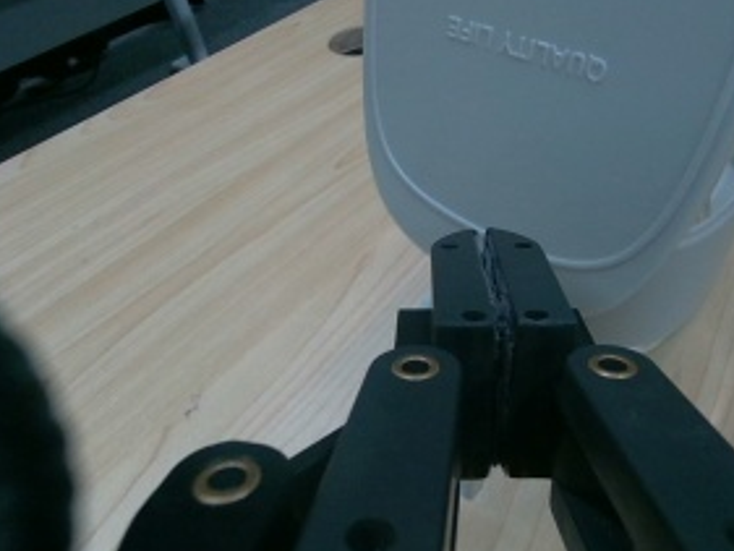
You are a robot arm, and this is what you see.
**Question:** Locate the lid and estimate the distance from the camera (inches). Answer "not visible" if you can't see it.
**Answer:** (568,118), 5 inches

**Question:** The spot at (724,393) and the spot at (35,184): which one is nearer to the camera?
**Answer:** The spot at (724,393).

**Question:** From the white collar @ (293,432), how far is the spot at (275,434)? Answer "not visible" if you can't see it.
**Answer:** not visible

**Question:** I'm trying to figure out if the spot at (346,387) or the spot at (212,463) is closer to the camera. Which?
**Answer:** The spot at (212,463).

